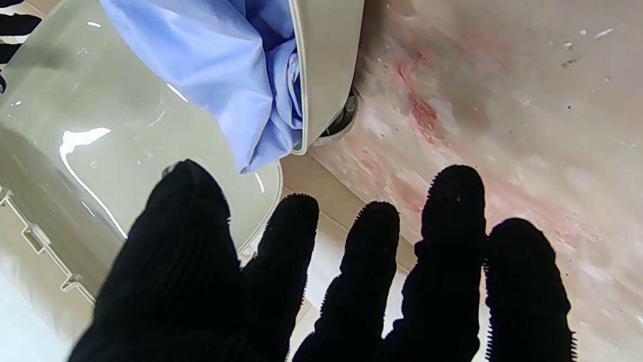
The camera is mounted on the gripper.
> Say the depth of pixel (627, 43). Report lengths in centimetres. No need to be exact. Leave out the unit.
14
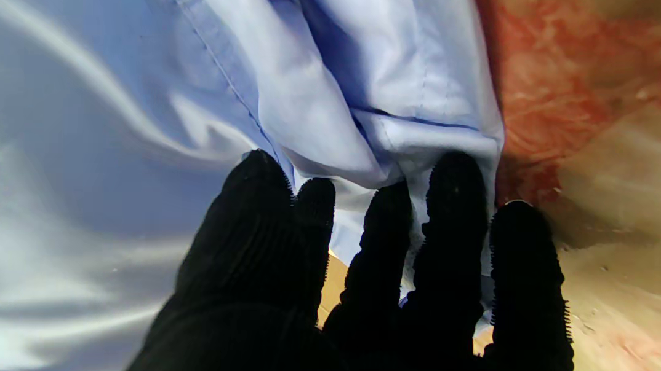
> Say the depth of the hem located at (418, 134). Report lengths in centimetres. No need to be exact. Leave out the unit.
11
